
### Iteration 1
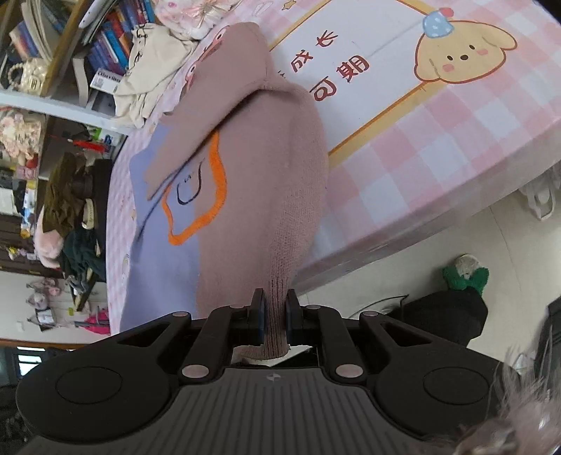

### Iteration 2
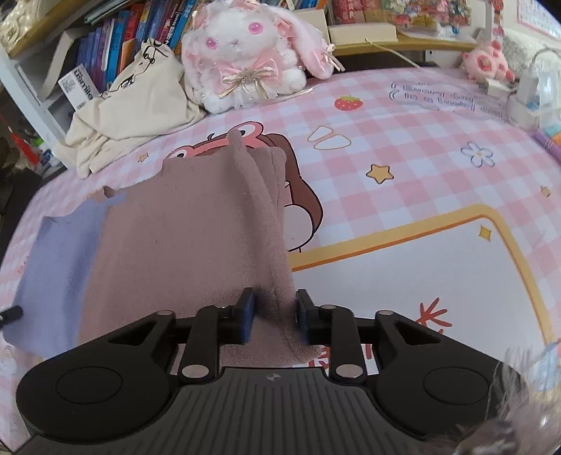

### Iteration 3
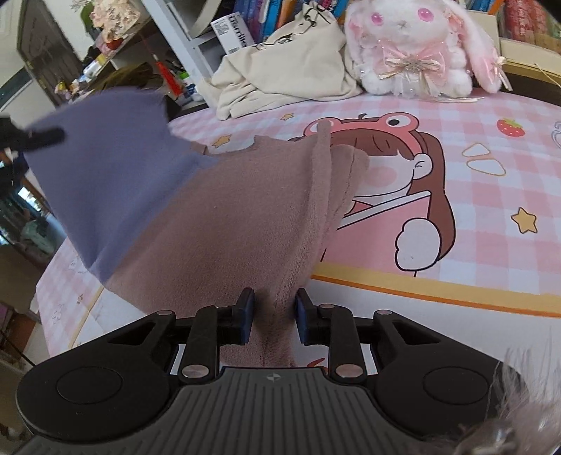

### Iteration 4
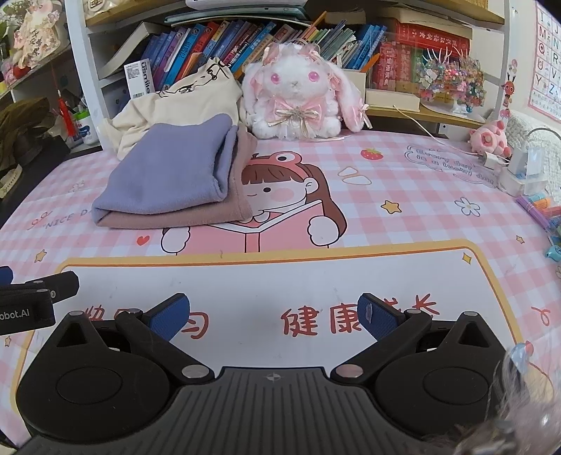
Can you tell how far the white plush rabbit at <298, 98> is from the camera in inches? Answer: 15.0
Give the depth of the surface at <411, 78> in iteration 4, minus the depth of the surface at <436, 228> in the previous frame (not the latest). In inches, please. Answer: 10.8
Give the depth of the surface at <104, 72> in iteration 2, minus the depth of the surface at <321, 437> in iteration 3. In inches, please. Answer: 13.4
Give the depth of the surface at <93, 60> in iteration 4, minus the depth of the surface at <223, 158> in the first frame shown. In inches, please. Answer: 5.6
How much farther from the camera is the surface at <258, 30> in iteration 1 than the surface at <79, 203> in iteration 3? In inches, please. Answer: 2.2
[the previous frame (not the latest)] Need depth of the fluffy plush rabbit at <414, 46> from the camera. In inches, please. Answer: 8.3
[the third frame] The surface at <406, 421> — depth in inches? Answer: 1.4
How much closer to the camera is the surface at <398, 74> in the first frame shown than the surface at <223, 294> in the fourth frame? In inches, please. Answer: 2.4
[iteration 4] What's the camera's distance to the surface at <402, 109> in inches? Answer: 17.8
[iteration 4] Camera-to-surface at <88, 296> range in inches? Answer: 8.7
